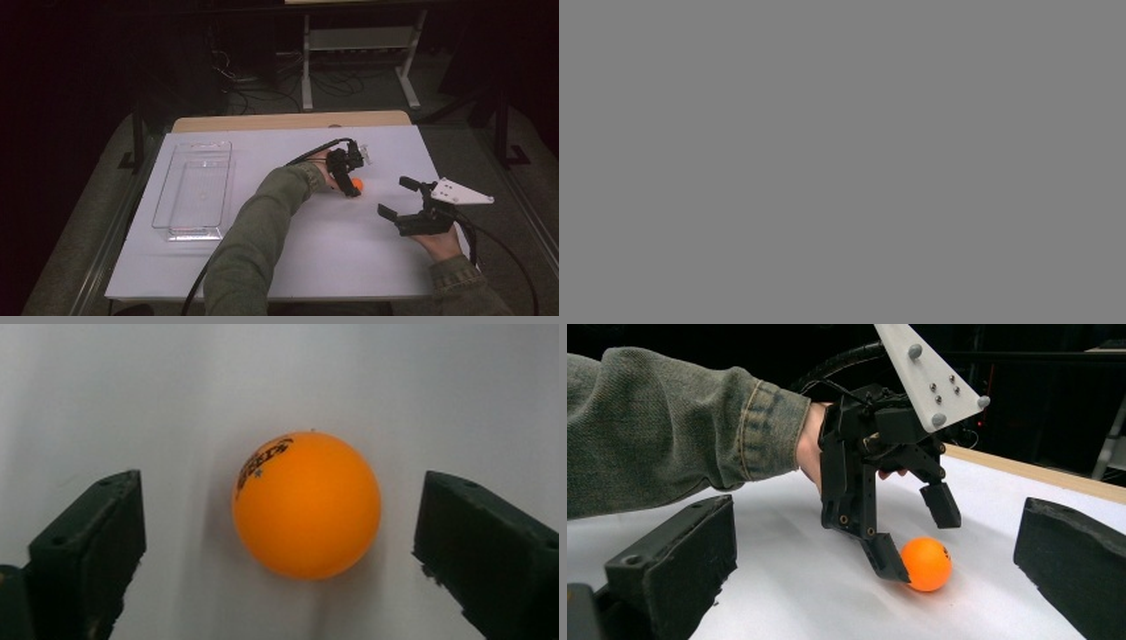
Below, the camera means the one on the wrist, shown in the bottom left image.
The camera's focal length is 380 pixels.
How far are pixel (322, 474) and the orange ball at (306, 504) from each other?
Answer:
0.008 m
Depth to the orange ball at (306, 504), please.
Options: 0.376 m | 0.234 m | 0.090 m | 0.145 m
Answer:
0.090 m
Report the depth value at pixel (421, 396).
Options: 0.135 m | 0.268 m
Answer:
0.135 m
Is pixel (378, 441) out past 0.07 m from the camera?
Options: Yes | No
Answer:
Yes
